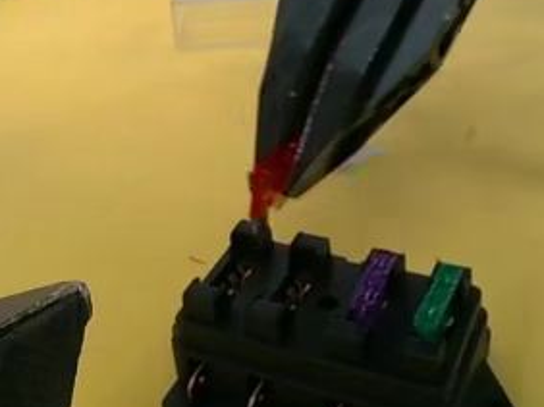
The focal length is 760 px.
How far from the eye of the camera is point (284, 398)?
164 mm

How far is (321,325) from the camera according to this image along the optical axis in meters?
0.161

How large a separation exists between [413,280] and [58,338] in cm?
9.8

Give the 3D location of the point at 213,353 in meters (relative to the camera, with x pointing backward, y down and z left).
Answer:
(-0.166, 0.033, 0.013)

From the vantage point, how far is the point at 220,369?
0.167 m

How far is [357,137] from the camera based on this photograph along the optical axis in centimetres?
16.3

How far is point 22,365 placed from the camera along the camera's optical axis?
7.7 centimetres

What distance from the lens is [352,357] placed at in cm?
15.3

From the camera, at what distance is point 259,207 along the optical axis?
17.2 centimetres

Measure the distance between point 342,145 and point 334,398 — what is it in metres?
0.053

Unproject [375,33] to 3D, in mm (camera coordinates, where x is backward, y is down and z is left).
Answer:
(-152, -34, -20)

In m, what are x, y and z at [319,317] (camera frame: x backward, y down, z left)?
(-0.164, 0.024, -0.010)

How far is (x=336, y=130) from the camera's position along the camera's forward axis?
15.7 cm

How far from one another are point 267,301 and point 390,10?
0.064m

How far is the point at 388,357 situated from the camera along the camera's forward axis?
0.152 m
